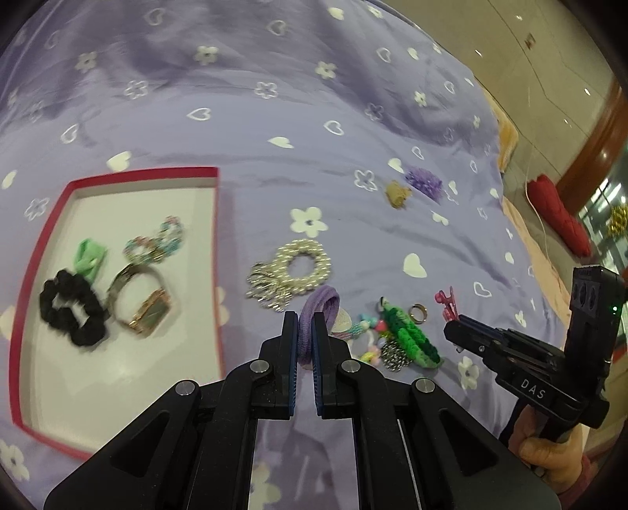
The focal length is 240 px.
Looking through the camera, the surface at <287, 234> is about 25.8 centimeters away.
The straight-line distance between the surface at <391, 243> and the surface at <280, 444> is 25.8 centimeters.
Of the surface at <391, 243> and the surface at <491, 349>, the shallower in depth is the surface at <491, 349>.
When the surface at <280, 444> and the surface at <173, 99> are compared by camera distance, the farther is the surface at <173, 99>.
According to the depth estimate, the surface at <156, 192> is 24.2 centimeters from the camera.
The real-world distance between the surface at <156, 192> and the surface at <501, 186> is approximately 95.6 centimeters.
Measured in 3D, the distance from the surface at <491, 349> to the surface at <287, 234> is 22.3 centimeters.
